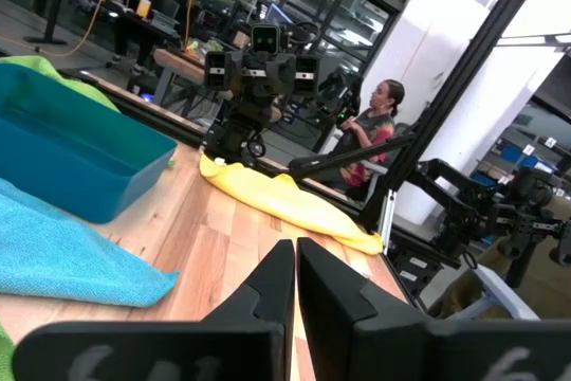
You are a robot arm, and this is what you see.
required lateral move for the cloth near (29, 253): Left
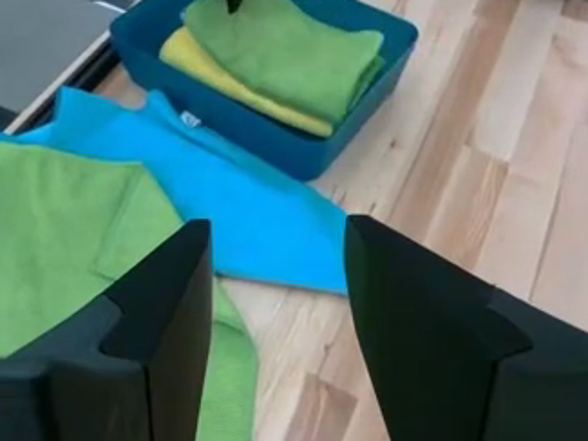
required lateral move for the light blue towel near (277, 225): Right
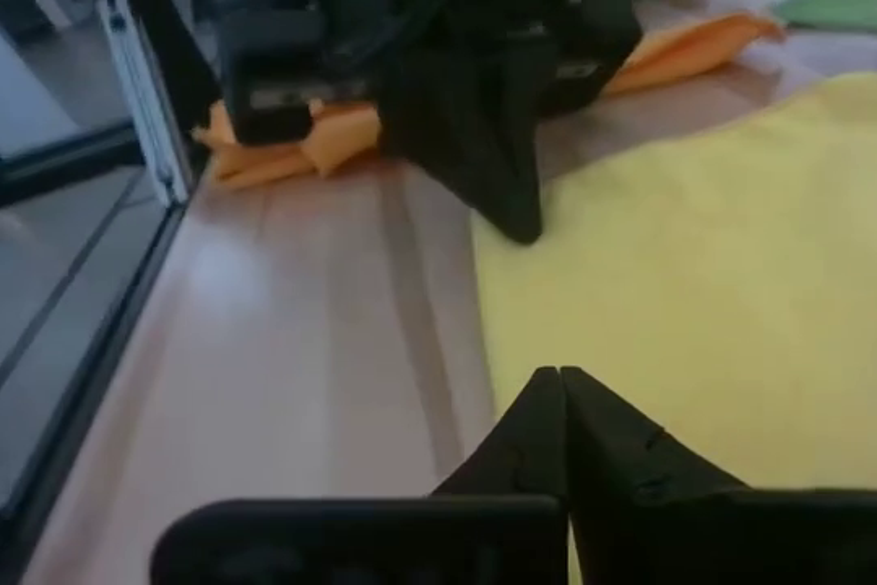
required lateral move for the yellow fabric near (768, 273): Right
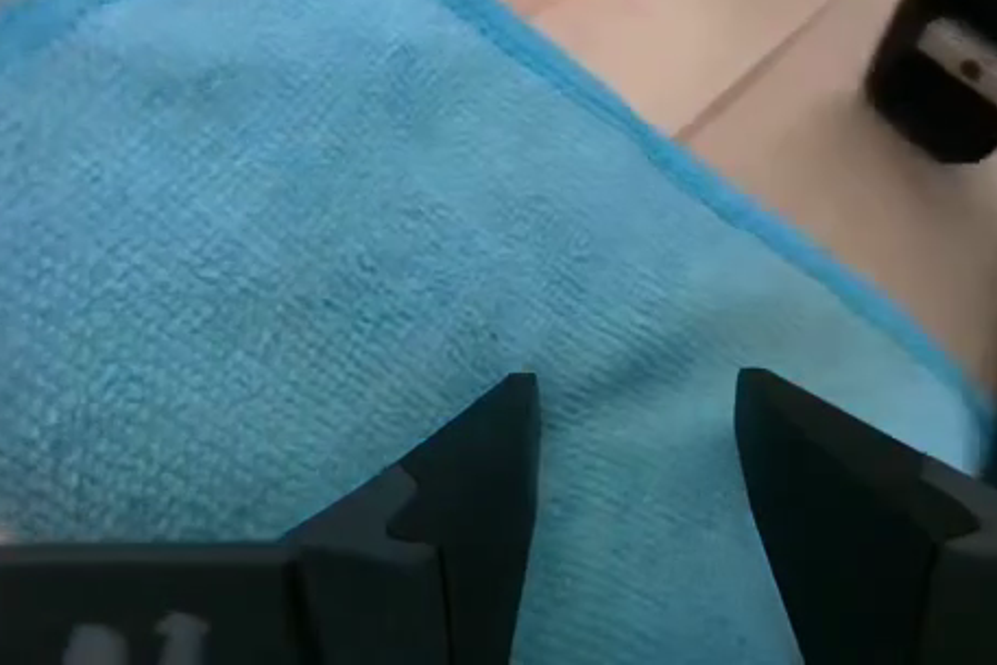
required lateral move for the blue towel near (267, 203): Left
